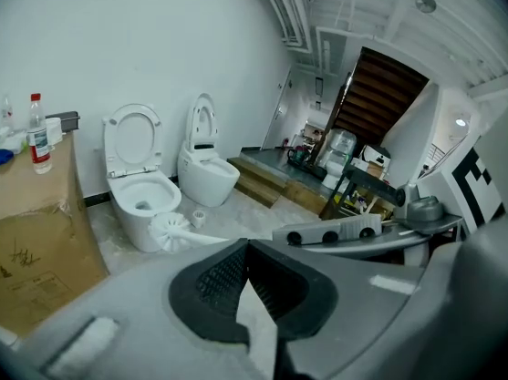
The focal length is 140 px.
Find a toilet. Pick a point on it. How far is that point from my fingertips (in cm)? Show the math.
Where the fingertips would meet: at (253, 237), depth ≈ 11.0 cm
Toilet: at (208, 178), depth ≈ 114.6 cm
Ahead = object depth - fingertip depth = 114.6 - 11.0 = 103.6 cm
Right of the fingertips ≈ -31.4 cm
Down from the fingertips ≈ -1.8 cm
Straight-line distance = √(ahead² + right² + down²) = √(103.6² + (-31.4)² + (-1.8)²) = 108.3 cm
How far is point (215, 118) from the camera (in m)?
1.360
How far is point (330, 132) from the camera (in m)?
2.582
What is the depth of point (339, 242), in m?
0.080
